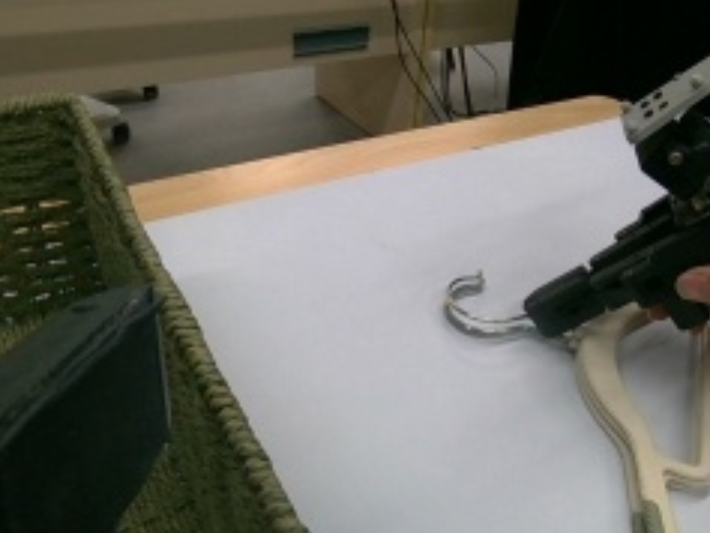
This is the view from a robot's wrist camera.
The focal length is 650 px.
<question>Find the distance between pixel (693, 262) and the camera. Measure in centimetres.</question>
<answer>Roughly 30.2cm.</answer>
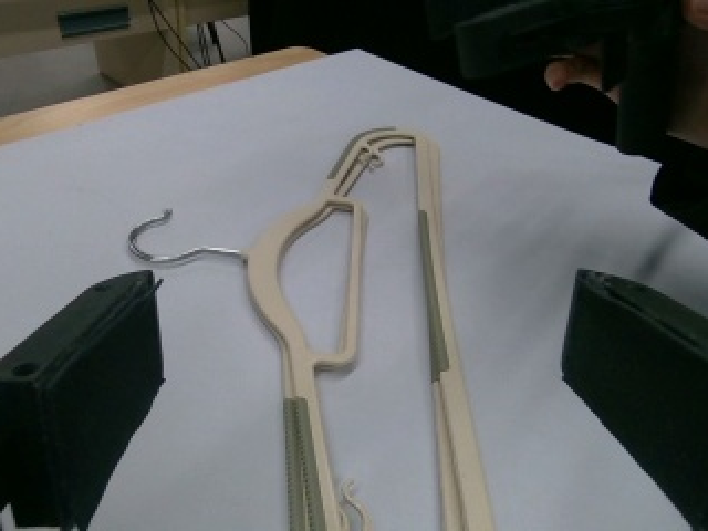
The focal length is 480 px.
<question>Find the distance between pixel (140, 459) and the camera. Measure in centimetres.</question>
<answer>Roughly 20.2cm.</answer>
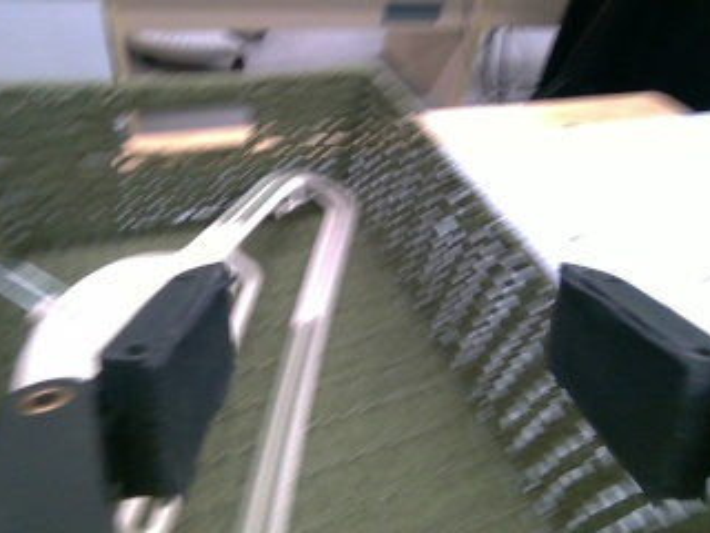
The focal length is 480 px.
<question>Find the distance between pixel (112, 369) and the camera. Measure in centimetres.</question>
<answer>Roughly 6.4cm.</answer>
